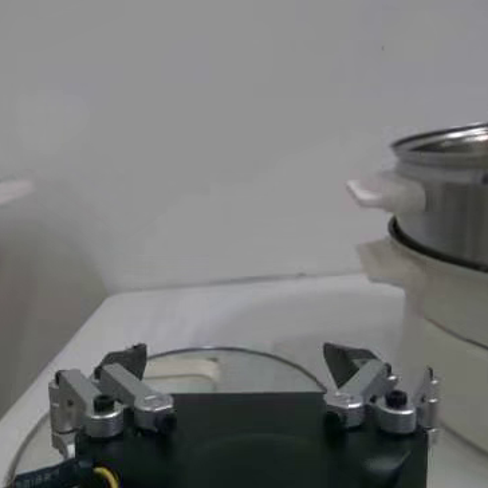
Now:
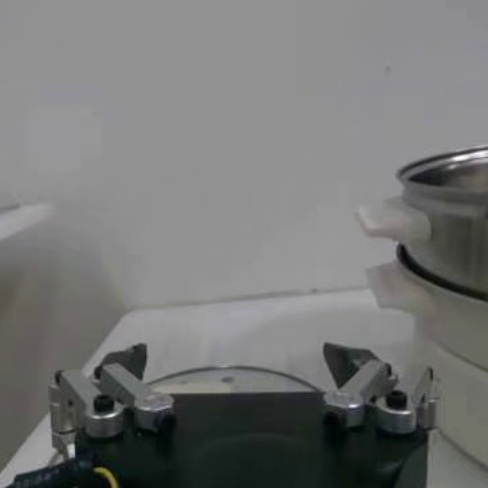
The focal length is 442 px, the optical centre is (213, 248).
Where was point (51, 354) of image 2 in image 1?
[31, 339]
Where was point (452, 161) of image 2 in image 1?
[446, 138]
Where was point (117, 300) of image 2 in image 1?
[98, 282]
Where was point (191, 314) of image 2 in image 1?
[175, 297]
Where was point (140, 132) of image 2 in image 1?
[126, 108]
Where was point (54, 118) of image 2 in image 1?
[37, 92]
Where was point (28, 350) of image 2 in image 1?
[8, 333]
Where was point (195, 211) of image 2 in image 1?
[181, 191]
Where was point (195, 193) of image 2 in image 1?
[181, 173]
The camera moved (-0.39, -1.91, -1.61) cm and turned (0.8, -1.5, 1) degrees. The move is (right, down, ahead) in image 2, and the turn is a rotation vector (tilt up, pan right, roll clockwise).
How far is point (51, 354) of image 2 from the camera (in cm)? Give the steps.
Same point in image 1: (31, 339)
Lens distortion: small
Corrected for the turn = (31, 339) rotated by (-0.8, 1.5, -1) degrees = (46, 348)
Shift in y = 348 − 354 = -6 px, too small to triangulate
Depth by eye ≈ 82.3 cm
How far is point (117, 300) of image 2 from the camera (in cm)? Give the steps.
Same point in image 1: (98, 282)
Lens distortion: small
Corrected for the turn = (98, 282) rotated by (-0.8, 1.5, -1) degrees = (111, 290)
Shift in y = 290 − 300 = -10 px
Pixels from centre = 290 − 248 = 42 px
Depth = (focal length × move down − pixels from centre × move ahead) / shift = (442 × (-1.91) − 42 × (-1.61)) / (-10) = (-844.22 − (-67.62)) / (-10) = -776.6 / (-10) = 77.7 cm
